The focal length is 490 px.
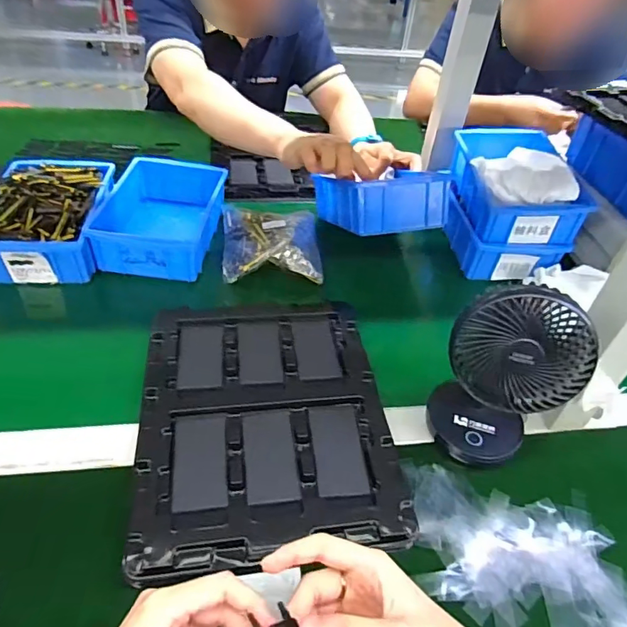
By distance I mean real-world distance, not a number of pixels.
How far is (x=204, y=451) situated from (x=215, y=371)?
8.9cm

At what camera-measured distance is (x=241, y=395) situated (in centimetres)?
46.4

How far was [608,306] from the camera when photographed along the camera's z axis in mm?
395

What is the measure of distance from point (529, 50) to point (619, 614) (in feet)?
3.622

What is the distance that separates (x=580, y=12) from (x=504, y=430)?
95.6 centimetres

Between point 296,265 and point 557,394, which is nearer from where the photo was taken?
point 557,394

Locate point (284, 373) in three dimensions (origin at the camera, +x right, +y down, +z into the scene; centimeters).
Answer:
(-2.9, 6.0, 48.8)

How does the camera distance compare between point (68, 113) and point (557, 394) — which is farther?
point (68, 113)

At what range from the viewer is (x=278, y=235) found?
62.7 centimetres

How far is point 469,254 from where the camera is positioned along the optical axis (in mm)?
649

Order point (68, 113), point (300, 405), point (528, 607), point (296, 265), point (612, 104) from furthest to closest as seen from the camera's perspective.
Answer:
point (68, 113), point (612, 104), point (296, 265), point (300, 405), point (528, 607)

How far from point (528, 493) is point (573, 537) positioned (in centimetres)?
4.8

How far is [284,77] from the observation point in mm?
1006

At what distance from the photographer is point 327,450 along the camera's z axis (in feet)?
1.403

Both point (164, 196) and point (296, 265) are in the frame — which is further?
point (164, 196)

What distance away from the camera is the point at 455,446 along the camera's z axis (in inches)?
17.57

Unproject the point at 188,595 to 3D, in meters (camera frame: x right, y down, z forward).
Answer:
(-0.072, 0.162, 0.278)

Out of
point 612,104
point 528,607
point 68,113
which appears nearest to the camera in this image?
point 528,607

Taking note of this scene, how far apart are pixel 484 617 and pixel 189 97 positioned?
2.424 ft

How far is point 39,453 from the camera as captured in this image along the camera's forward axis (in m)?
0.439

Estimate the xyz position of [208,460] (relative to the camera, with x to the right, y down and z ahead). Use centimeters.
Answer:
(-8.8, 12.5, 41.1)

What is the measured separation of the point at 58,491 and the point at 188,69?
0.620 meters

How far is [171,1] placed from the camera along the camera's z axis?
83.1 cm
